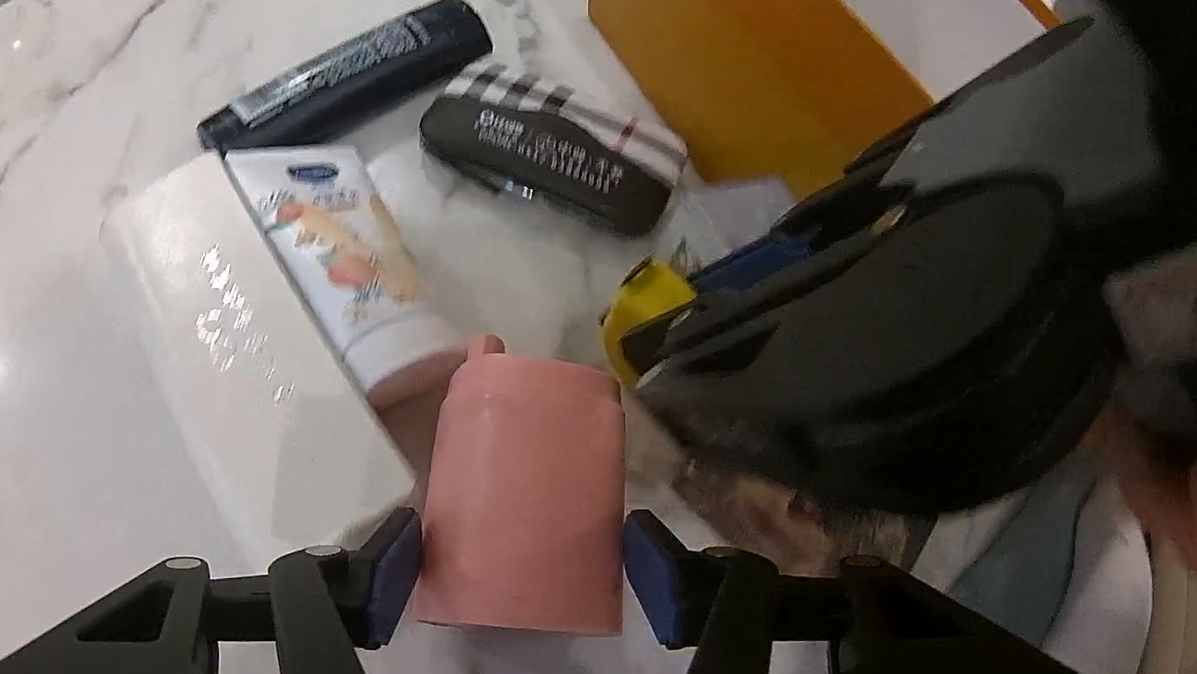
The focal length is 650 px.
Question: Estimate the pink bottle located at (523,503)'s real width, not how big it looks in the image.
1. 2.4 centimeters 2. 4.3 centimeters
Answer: 2

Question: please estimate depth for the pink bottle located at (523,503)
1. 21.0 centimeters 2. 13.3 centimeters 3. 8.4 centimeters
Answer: 2

